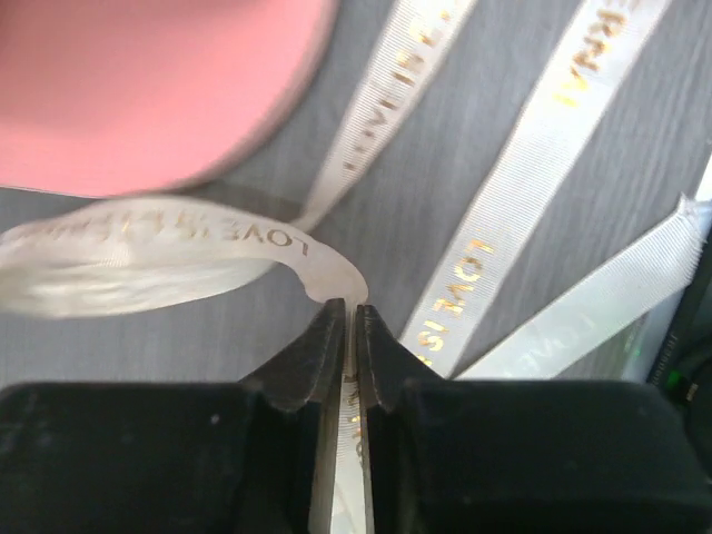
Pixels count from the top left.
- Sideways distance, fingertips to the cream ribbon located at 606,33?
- My estimate is 3.5 inches right.
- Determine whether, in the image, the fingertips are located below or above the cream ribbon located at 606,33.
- The fingertips appear below the cream ribbon located at 606,33 in the image.
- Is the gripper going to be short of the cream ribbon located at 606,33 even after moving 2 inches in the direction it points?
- yes
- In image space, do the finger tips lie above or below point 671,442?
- The finger tips appear above point 671,442 in the photo.
